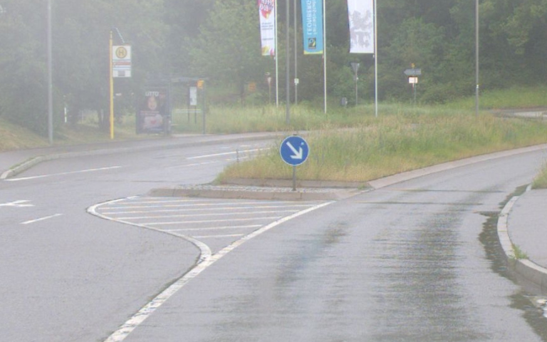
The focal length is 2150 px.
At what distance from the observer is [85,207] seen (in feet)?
119

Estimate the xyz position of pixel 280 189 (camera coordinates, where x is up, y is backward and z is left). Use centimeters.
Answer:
(-36, -4258, -14)

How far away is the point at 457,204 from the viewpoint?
141 feet

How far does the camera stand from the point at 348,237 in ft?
141

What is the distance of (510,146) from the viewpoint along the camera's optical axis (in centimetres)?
7653

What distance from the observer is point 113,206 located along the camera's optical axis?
35954 millimetres

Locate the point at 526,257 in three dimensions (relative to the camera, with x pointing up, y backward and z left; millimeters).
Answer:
(-957, -23781, -2808)

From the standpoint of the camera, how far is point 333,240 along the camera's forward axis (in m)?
43.1

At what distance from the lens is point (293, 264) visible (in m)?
43.2

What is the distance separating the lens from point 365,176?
5029 centimetres

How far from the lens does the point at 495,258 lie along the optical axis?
83.8 ft
